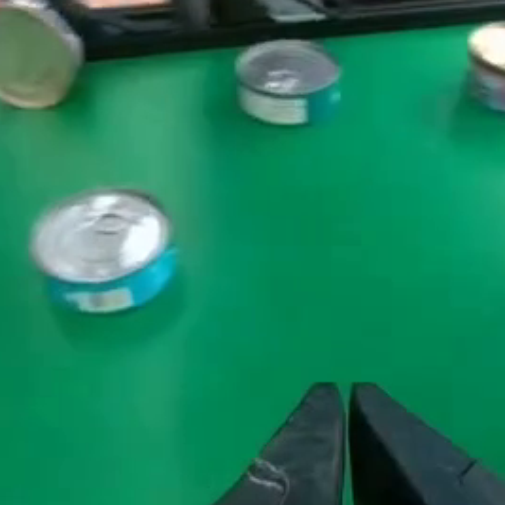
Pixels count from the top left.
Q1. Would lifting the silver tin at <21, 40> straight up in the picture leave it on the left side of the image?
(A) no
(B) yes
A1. (B)

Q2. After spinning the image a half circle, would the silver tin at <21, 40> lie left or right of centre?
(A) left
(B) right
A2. (B)

